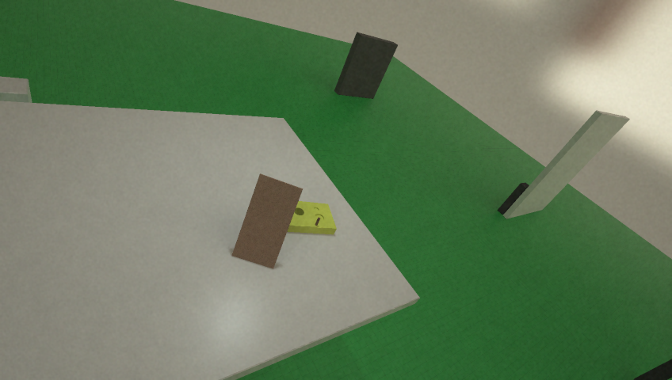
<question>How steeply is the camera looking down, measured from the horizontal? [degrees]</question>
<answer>34</answer>
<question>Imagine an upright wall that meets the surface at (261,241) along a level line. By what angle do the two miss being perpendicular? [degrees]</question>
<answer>65</answer>
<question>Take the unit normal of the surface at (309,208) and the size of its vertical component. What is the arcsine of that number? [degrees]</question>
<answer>89</answer>
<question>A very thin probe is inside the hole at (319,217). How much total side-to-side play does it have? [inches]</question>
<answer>1.1</answer>
